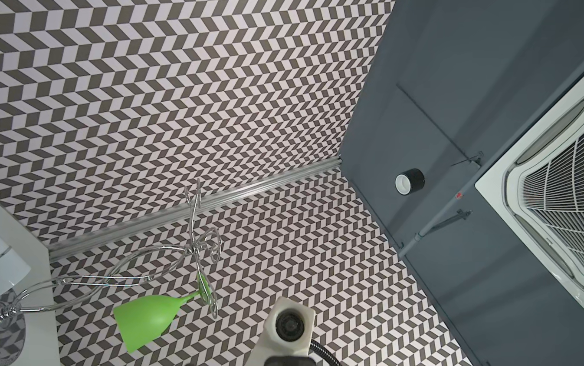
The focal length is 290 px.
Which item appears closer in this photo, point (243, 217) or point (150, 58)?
point (150, 58)

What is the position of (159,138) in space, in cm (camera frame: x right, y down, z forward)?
(-33.1, -9.8, 71.5)

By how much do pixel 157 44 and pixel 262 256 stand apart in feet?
1.946

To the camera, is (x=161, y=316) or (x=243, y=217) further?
(x=243, y=217)

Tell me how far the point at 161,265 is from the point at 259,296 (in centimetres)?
30.7

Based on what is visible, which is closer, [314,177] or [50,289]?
[50,289]

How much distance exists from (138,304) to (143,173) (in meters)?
0.360

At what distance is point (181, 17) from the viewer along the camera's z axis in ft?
1.803

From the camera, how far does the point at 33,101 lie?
0.502 m

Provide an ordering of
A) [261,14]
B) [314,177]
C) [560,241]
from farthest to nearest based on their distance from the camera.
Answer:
[560,241]
[314,177]
[261,14]

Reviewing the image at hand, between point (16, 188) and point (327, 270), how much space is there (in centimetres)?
80.1

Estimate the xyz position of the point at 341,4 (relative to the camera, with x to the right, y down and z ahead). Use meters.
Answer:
(0.113, -0.383, 0.719)

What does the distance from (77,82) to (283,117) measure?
52.8cm

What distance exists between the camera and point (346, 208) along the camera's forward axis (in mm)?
1059

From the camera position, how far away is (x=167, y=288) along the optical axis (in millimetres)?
789

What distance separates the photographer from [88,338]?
2.207ft

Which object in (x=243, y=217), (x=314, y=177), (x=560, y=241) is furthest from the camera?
(x=560, y=241)

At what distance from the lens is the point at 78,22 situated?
0.467 m

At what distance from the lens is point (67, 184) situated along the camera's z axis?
65.7cm

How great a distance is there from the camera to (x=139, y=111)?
0.636 meters

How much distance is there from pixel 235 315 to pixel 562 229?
1610 mm

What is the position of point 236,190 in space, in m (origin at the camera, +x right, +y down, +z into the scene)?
(-0.195, 0.032, 1.022)

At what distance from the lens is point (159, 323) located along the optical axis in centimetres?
52.8
